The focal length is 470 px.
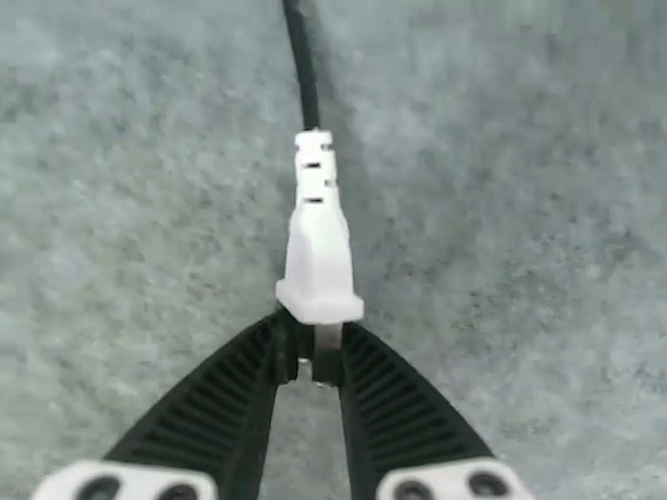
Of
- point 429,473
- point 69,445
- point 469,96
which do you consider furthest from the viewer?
point 69,445

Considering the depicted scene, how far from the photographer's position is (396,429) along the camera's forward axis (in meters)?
0.089

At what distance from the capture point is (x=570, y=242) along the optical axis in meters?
0.112

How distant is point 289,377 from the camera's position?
0.113 m

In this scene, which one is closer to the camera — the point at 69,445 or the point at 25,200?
the point at 25,200

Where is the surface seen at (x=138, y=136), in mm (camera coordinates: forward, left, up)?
(97, 42, 23)

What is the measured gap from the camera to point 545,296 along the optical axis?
0.381 ft

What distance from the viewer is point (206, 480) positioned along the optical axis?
75 mm

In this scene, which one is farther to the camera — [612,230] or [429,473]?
[612,230]

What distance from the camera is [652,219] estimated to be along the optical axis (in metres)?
0.112

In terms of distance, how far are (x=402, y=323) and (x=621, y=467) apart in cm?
8.3

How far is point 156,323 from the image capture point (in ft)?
0.364

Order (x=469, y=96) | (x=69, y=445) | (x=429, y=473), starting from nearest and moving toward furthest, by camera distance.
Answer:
(x=429, y=473)
(x=469, y=96)
(x=69, y=445)

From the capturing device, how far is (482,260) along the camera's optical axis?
112 millimetres

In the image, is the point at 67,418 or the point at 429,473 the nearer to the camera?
the point at 429,473

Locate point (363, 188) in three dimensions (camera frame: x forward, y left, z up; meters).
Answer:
(0.104, -0.004, 0.014)

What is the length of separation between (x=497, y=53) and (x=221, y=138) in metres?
0.060

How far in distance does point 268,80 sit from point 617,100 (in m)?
0.075

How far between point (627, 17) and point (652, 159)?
0.104ft

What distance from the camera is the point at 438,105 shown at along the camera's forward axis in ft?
0.327

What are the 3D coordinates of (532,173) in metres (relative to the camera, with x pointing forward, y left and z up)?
(0.106, -0.042, 0.017)

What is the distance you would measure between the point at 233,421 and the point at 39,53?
8.0cm

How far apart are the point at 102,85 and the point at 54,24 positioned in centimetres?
1.4
